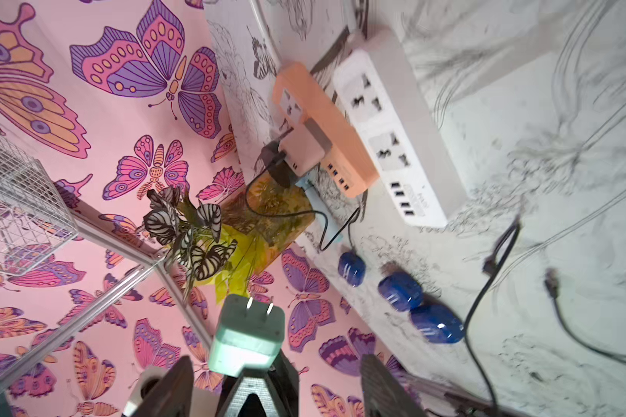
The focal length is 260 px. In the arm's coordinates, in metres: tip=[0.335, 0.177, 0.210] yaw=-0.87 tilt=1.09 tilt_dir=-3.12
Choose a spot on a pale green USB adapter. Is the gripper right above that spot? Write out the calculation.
Pale green USB adapter: at (250, 327)
Where the gripper would land: (568, 85)
Offset right in the picture ~ -0.020 m
Offset up in the picture ~ -0.060 m
Picture right, in the arm's axes = (cos(yaw), sin(yaw)) = (cos(-0.87), sin(-0.87)) = (0.645, -0.764)
Picture up, in the arm's axes = (-sin(yaw), cos(yaw)) = (0.764, 0.645)
Move = offset right * picture right + offset up * picture up = -0.020 * (0.645, -0.764) + (-0.060) * (0.764, 0.645) = (-0.059, -0.023) m
New position = tip + move = (0.335, 0.177) + (-0.059, -0.023) = (0.276, 0.154) m
Length of the move = sqrt((-0.059)**2 + (-0.023)**2) = 0.063 m
Lined up (within 0.02 m)? 0.063 >= 0.02, so no
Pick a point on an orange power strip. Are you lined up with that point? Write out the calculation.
Orange power strip: at (301, 100)
Where the gripper would land: (568, 85)
Offset right in the picture ~ -0.163 m
Offset up in the picture ~ -0.119 m
Picture right, in the arm's axes = (cos(yaw), sin(yaw)) = (cos(-0.87), sin(-0.87)) = (0.645, -0.764)
Picture up, in the arm's axes = (-sin(yaw), cos(yaw)) = (0.764, 0.645)
Move = offset right * picture right + offset up * picture up = -0.163 * (0.645, -0.764) + (-0.119) * (0.764, 0.645) = (-0.196, 0.048) m
New position = tip + move = (0.335, 0.177) + (-0.196, 0.048) = (0.139, 0.225) m
Length of the move = sqrt((-0.196)**2 + 0.048**2) = 0.202 m
Lined up (within 0.02 m)? 0.202 >= 0.02, so no
